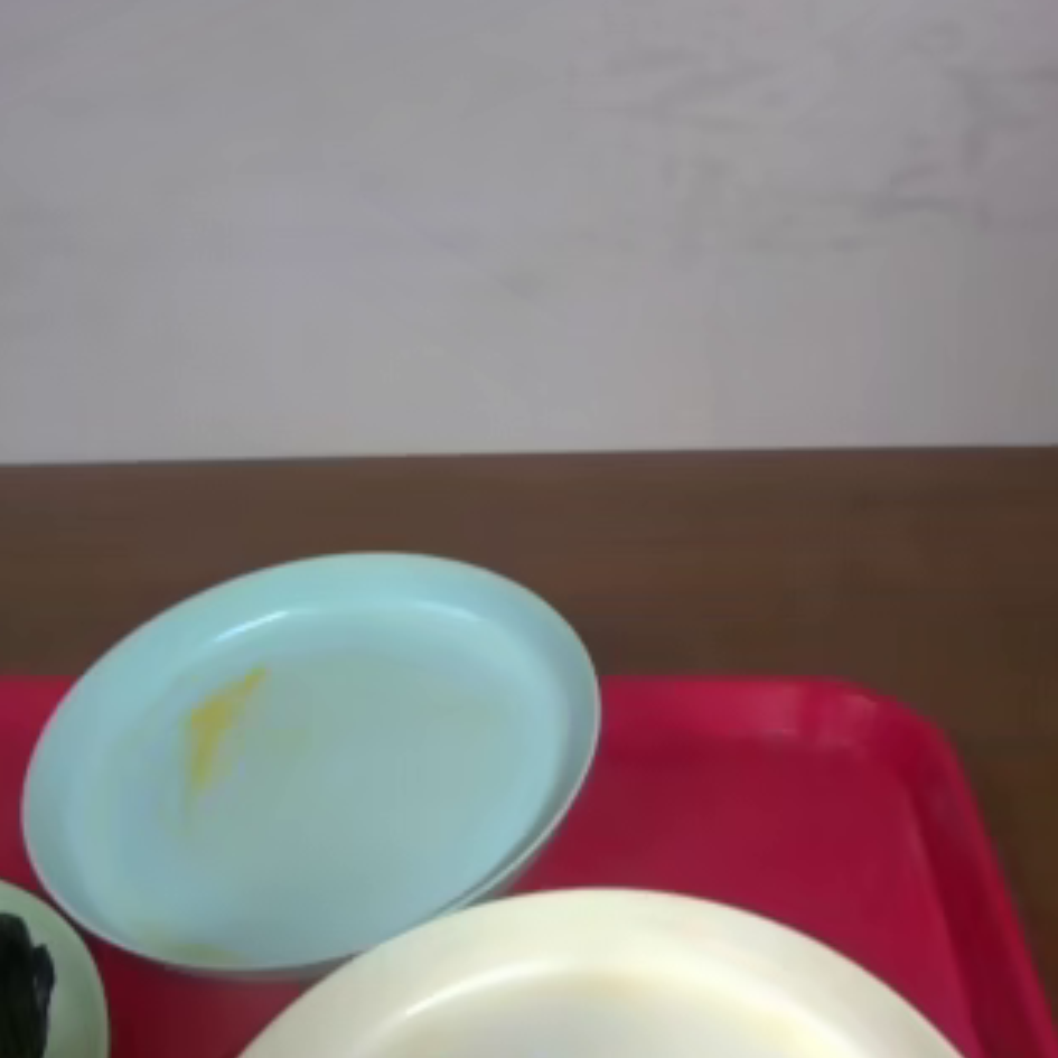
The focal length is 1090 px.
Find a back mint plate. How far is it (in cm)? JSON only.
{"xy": [317, 747], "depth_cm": 38.4}
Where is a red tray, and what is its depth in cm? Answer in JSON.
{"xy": [838, 784], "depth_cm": 36.7}
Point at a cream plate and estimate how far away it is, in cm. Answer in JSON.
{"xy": [636, 1052], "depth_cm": 27.2}
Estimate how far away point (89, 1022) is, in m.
0.278
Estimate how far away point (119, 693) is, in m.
0.385
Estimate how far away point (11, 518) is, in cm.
59.5
